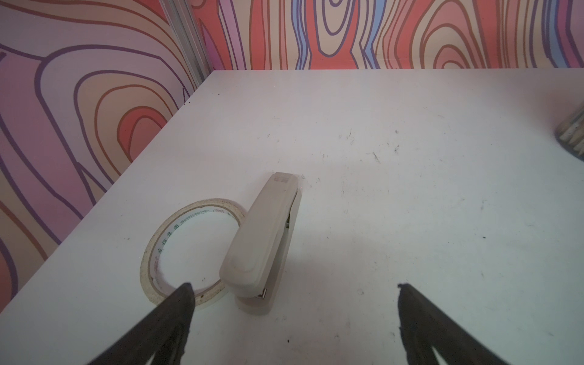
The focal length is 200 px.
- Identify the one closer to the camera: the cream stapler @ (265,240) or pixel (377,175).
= cream stapler @ (265,240)
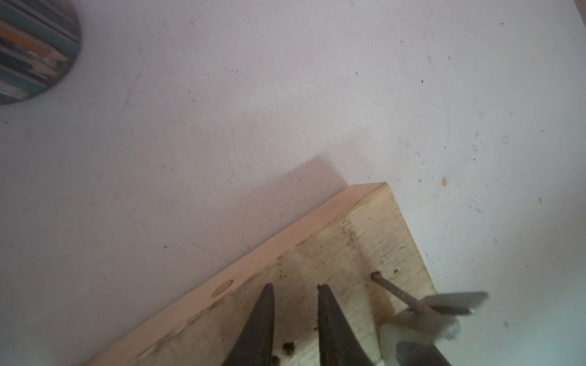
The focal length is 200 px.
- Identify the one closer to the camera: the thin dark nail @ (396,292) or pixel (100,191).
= thin dark nail @ (396,292)
